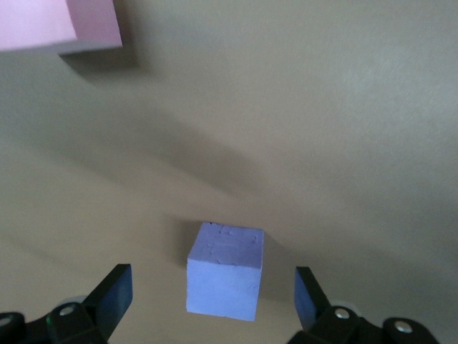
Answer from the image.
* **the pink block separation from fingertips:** 0.18 metres
